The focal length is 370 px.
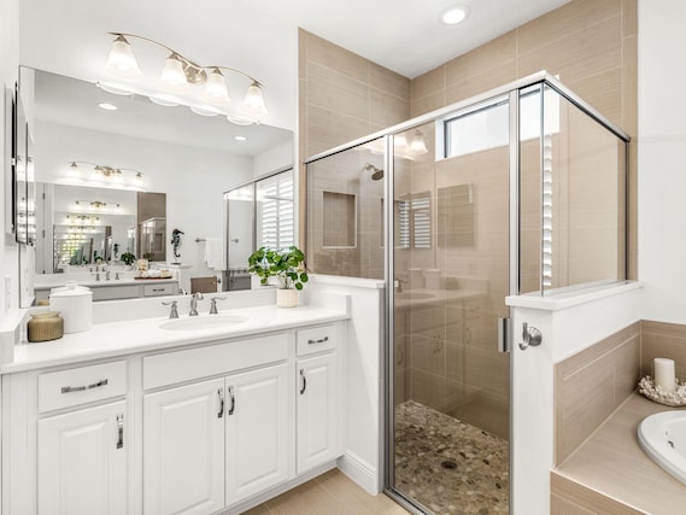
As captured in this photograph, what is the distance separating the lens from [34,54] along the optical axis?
5.76ft

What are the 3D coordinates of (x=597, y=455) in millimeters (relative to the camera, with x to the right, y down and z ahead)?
(983, 762, 1378)

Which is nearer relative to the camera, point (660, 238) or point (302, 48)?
point (660, 238)

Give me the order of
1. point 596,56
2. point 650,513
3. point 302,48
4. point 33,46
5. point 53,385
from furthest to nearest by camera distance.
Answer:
1. point 302,48
2. point 596,56
3. point 33,46
4. point 53,385
5. point 650,513

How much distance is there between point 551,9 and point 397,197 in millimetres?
1680

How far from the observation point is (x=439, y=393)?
202 centimetres

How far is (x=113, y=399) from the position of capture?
1420 millimetres

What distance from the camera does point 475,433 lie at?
197 cm

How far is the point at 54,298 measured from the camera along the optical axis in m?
1.62

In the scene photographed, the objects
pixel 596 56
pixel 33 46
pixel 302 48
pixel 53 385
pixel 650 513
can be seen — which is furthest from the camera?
pixel 302 48

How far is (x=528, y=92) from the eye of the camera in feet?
4.52

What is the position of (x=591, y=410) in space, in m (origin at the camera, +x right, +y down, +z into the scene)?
(1.05, 0.65, 1.51)

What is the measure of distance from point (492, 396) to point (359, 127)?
2133mm

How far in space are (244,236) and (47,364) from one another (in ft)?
4.03

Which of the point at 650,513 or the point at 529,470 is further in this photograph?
the point at 529,470

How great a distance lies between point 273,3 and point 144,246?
170 centimetres

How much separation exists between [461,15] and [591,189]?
1494mm

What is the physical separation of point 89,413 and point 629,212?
2.75 meters

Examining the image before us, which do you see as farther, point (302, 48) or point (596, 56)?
point (302, 48)

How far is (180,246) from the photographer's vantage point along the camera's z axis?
84.9 inches

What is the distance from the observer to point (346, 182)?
228 centimetres

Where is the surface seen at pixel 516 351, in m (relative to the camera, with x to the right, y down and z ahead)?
(0.66, 0.36, 1.37)

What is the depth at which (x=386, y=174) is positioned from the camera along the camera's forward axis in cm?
200
